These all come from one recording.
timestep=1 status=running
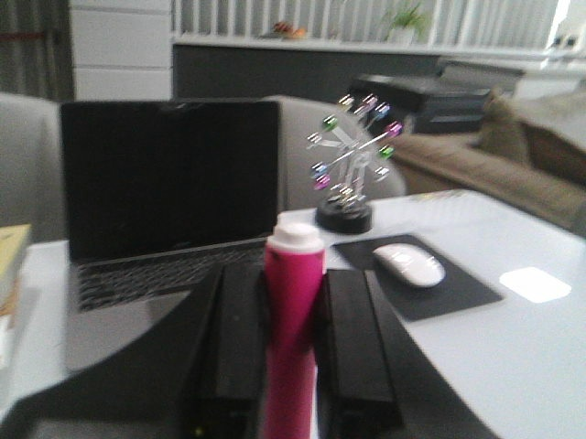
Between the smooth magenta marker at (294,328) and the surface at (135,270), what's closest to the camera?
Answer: the smooth magenta marker at (294,328)
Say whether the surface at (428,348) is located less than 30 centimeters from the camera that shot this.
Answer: nope
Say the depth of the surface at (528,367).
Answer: about 48.2 centimeters
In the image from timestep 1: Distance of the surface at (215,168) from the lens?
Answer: about 65.3 centimeters
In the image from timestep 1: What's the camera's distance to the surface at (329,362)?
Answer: about 8.4 centimeters
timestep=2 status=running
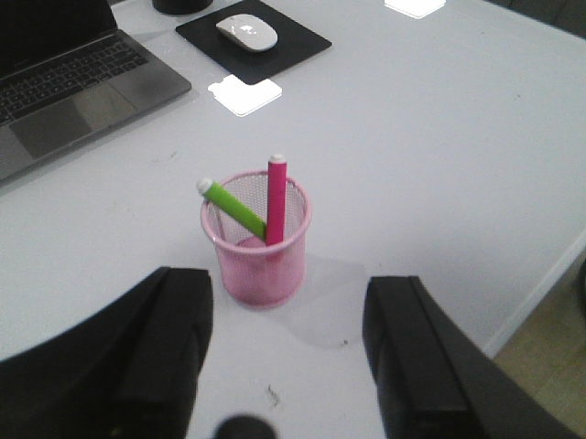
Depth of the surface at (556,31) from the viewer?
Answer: about 70.6 centimeters
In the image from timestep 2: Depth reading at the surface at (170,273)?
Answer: about 11.1 centimeters
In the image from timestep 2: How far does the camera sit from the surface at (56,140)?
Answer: about 54.9 centimeters
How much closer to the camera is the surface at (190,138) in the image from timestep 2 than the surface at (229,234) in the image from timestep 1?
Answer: 12.1 centimeters
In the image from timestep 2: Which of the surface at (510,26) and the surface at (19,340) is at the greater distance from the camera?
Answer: the surface at (510,26)
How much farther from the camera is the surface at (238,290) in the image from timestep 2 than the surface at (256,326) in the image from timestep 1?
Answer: 30.5 centimeters
